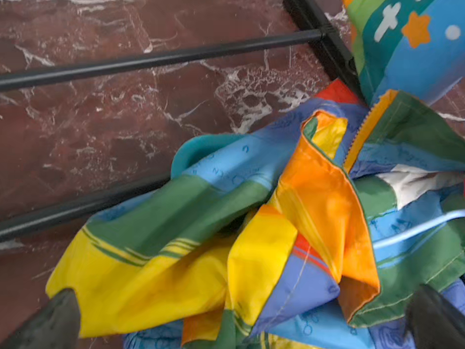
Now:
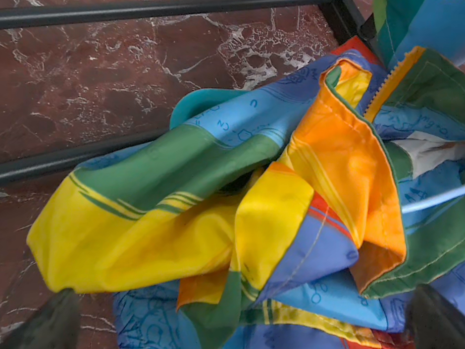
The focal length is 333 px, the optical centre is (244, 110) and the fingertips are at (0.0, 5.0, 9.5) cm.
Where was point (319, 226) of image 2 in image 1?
[302, 264]
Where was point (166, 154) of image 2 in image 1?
[167, 203]
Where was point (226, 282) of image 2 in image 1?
[222, 319]
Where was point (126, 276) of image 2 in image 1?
[134, 319]
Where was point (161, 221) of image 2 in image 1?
[164, 266]
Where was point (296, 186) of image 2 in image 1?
[281, 228]
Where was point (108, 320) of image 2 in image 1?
out of view
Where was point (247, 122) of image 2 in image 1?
[239, 167]
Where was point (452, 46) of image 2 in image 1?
[423, 88]
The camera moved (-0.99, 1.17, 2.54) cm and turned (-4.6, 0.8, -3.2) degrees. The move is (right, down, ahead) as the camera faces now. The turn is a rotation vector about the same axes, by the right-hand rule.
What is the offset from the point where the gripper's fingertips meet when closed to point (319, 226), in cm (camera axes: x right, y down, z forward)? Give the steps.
Match in image 1: (302, 264)
Lens distortion: small
With the camera's turn undone = (302, 264) rotated by (4.6, -0.8, 3.2) degrees = (288, 235)
Parallax in x = 288 - 319 = -31 px
Pixels from centre = 288 - 244 = 44 px
Depth = (focal length * move right - pixels from centre * move ahead) / parallax = (333 * (-0.99) - 44 * 2.54) / (-31) = (-329.67 - 111.76) / (-31) = -441.43 / (-31) = 14.2 cm
Right of the camera: about 3.2 cm
Down from the camera: about 4.7 cm
From the fingertips = (right, down, depth) - fingertips = (3.2, 4.7, 14.2) - (0.0, 5.0, 9.5) = (3.2, -0.3, 4.7) cm
If I closed now, would that point be between the fingertips? no
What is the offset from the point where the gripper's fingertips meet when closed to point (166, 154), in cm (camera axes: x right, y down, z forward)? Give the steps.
Match in image 1: (167, 203)
Lens distortion: small, but non-square pixels can throw off triangulation
Depth by eye: about 17.3 cm
Right of the camera = (x - centre x) * depth / focal length = (166 - 244) * 17.3 / 333 = -4.1 cm
Down from the camera = (y - centre y) * depth / focal length = (154 - 110) * 17.3 / 333 = 2.3 cm
From the fingertips = (right, down, depth) - fingertips = (-4.1, 2.3, 17.3) - (0.0, 5.0, 9.5) = (-4.1, -2.7, 7.8) cm
If I closed now, would that point be between the fingertips? no
